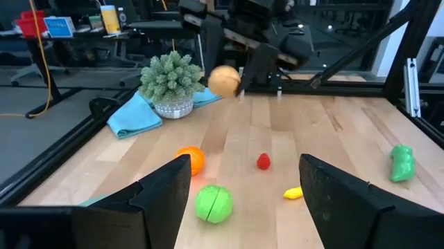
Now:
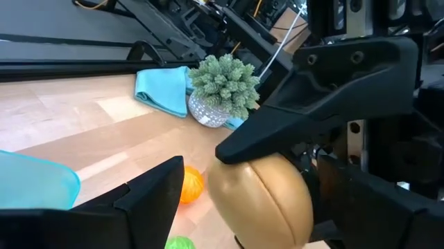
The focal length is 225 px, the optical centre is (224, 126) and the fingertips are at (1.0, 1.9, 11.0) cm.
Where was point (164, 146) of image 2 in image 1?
[162, 150]
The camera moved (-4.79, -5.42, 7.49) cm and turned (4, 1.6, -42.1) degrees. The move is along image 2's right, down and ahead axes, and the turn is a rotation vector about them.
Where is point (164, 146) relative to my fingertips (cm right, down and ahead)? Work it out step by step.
Match in image 1: (162, 150)
Lens distortion: small
With the camera's turn undone = (162, 150) rotated by (-4, -1.6, 42.1) degrees = (150, 114)
Disparity in y = 114 - 146 = -32 px
Pixels from centre = 114 - 126 = -12 px
Depth = (focal length * move down - pixels from centre * move ahead) / disparity = (225 * (-5.42) - (-12) * 7.49) / (-32) = (-1219.5 - (-89.88)) / (-32) = -1129.62 / (-32) = 35.3 cm
Right of the camera = (x - centre x) * depth / focal length = (164 - 224) * 35.3 / 225 = -9.4 cm
Down from the camera = (y - centre y) * depth / focal length = (146 - 126) * 35.3 / 225 = 3.1 cm
From the fingertips = (right, down, depth) - fingertips = (-9.4, 3.1, 35.3) - (1.0, 1.9, 11.0) = (-10.4, 1.2, 24.3) cm
If I closed now, would that point be between the fingertips? no
